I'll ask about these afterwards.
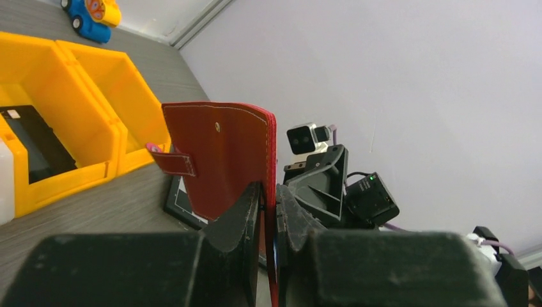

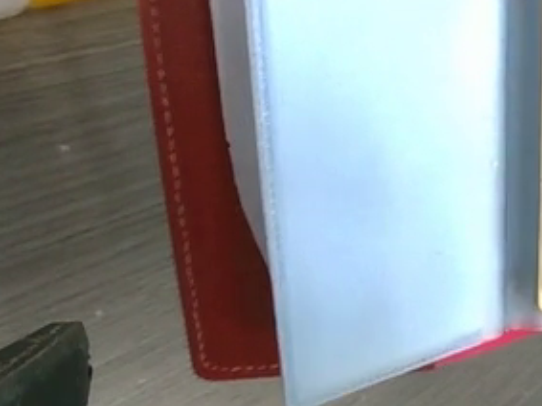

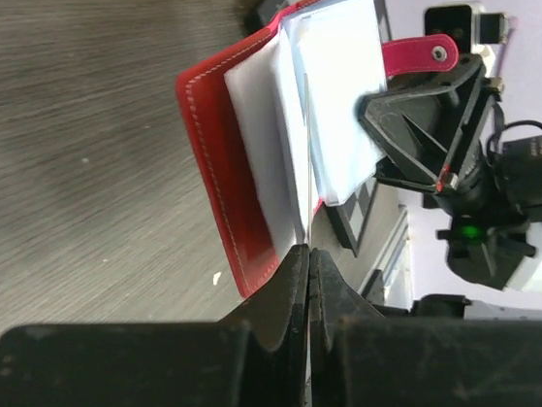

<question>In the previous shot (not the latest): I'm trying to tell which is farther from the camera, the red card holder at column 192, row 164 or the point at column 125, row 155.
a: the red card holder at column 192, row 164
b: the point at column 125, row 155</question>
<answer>b</answer>
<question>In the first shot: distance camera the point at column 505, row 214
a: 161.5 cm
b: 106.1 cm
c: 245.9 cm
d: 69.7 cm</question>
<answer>d</answer>
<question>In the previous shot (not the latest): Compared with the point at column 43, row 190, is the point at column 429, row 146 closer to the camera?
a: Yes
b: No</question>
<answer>a</answer>
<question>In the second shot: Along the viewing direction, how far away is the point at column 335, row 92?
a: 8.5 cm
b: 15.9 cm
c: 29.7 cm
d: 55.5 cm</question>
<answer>b</answer>
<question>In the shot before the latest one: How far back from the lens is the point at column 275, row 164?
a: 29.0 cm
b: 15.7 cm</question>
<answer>b</answer>
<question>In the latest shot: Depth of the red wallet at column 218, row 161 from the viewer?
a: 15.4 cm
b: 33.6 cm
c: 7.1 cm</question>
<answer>a</answer>
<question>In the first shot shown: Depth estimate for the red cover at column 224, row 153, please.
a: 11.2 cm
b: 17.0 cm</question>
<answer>b</answer>
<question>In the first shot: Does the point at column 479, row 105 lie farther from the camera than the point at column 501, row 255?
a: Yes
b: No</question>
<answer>a</answer>
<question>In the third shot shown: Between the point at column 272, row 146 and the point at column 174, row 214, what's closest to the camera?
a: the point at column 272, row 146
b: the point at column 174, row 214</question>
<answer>a</answer>
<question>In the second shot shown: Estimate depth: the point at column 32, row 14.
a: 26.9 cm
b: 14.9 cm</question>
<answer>a</answer>
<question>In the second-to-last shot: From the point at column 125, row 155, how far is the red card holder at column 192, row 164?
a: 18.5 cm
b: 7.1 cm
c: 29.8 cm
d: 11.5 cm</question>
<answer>d</answer>
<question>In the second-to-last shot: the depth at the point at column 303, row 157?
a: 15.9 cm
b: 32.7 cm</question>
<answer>a</answer>
